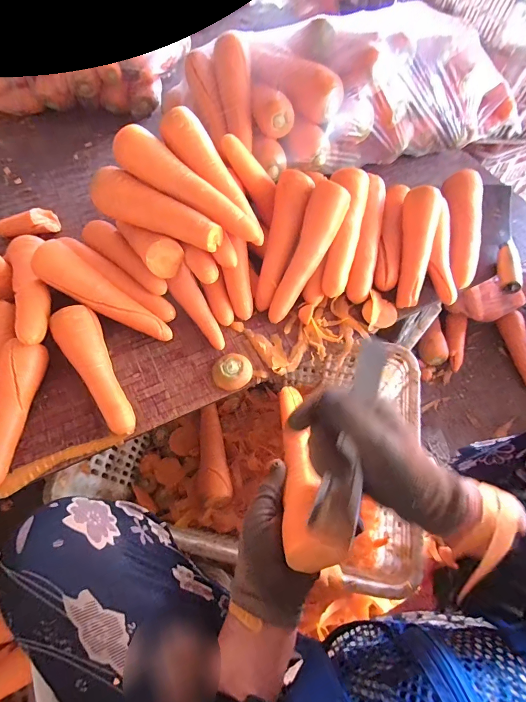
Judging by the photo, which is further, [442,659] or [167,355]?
[167,355]

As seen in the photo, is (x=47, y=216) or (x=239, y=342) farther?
(x=47, y=216)

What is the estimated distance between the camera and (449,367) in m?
0.857

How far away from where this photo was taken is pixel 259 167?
1.672 feet

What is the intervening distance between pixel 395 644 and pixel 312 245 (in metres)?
0.452

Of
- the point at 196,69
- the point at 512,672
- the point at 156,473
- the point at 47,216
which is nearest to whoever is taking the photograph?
the point at 512,672

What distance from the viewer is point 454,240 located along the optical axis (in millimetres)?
566

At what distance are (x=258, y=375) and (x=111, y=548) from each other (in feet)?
0.855

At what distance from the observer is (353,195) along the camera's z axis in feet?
1.715

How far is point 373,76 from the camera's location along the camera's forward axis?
1.700 ft

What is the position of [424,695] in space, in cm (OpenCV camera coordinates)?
(10.9, 23.1, 22.5)

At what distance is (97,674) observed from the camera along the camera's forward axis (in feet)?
0.917

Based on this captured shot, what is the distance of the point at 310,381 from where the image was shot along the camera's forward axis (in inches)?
28.43

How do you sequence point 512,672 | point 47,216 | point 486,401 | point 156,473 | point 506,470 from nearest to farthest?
1. point 512,672
2. point 506,470
3. point 47,216
4. point 156,473
5. point 486,401

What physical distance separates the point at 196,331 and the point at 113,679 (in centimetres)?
37.8

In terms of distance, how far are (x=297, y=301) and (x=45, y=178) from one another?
570 mm

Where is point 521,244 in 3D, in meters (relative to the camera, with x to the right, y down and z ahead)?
(0.442, -0.181, 0.588)

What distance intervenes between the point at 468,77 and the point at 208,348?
605 mm

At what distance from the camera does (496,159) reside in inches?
33.09

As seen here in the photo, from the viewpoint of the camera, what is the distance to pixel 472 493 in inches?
10.75

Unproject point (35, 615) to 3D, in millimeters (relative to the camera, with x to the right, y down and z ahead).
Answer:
(-191, 223, 292)

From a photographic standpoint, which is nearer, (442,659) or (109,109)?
(442,659)

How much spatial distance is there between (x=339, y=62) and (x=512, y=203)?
1.297 feet
